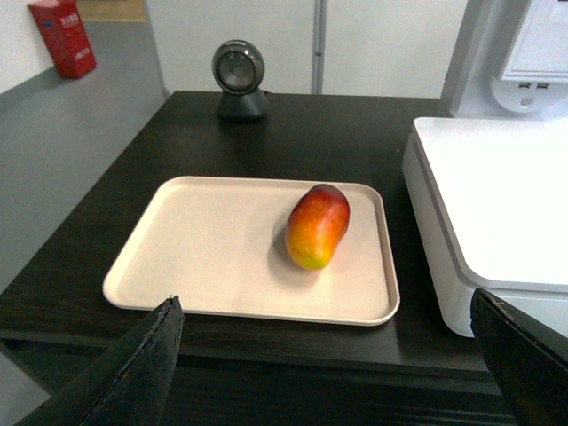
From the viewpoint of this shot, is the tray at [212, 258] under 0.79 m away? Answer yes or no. Yes
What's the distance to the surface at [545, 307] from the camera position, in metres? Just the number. 0.288
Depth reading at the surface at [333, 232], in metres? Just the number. 0.378
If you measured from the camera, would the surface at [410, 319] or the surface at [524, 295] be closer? surface at [524, 295]
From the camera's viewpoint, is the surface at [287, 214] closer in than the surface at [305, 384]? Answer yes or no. No
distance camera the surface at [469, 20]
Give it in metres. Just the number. 0.509
